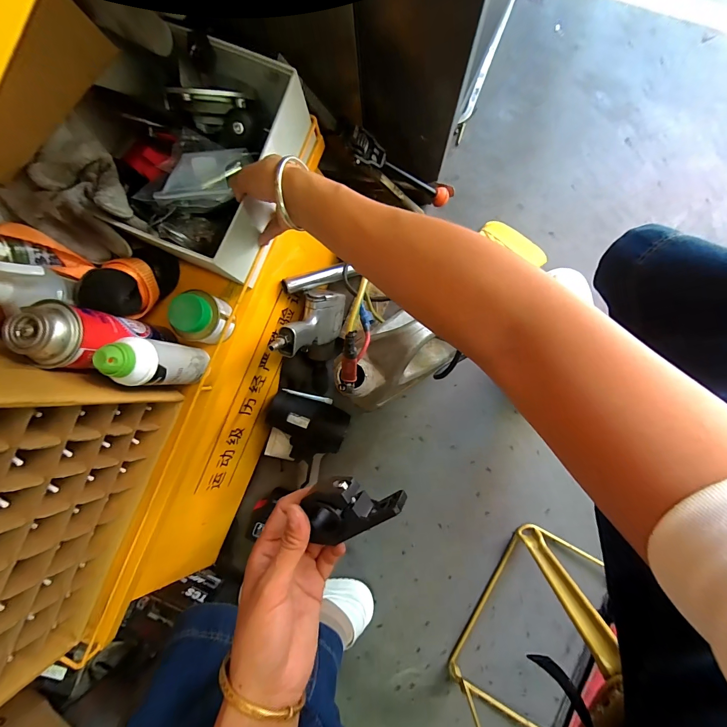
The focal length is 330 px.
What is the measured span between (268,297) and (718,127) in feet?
3.185

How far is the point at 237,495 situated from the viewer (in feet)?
2.251

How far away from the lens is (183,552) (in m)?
0.628

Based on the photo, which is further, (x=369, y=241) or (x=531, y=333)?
(x=369, y=241)

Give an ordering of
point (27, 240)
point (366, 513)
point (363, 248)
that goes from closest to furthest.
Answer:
point (366, 513) < point (363, 248) < point (27, 240)

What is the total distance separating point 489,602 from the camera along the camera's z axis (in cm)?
67.2

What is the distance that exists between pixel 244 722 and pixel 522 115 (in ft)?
3.230

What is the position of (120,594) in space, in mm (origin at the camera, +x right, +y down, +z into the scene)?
(-333, 317, 456)

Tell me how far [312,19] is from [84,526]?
686 millimetres

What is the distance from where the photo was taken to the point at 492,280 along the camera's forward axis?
7.39 inches

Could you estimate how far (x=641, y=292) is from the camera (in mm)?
349

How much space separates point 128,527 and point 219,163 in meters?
0.498

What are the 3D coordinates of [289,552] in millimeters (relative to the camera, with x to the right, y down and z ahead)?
(-50, 129, 227)

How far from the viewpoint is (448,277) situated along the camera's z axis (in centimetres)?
20.7

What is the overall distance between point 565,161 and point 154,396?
879mm

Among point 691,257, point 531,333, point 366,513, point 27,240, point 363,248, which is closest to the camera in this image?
point 531,333

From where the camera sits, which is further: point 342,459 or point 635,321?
point 342,459

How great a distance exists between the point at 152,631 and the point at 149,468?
0.354m

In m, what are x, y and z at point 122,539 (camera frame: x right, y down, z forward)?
(-0.336, 0.245, 0.463)

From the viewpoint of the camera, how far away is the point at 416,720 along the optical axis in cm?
66.4

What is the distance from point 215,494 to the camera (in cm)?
63.0

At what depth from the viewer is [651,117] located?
688 mm

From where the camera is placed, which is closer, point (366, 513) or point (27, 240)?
point (366, 513)
